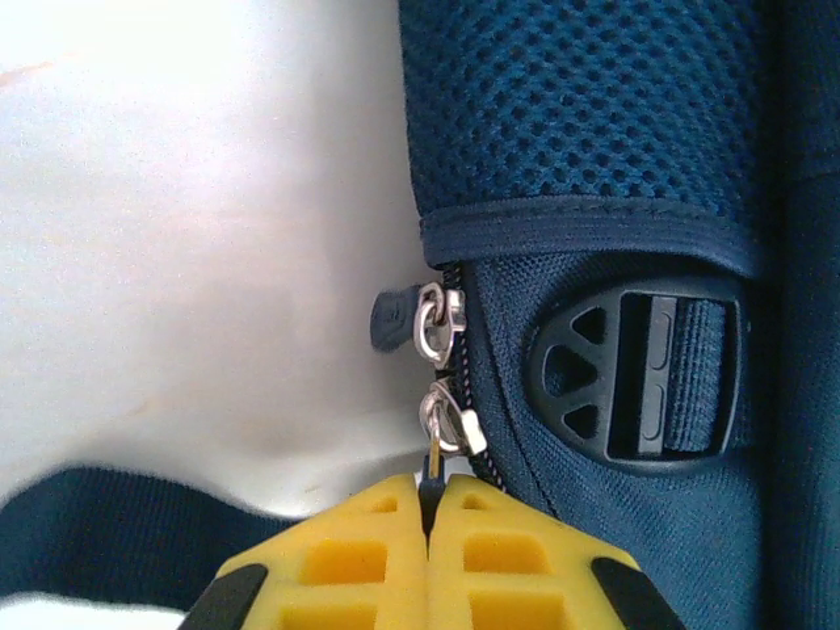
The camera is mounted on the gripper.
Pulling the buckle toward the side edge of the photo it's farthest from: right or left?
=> Left.
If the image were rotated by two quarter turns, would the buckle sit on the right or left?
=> Left.
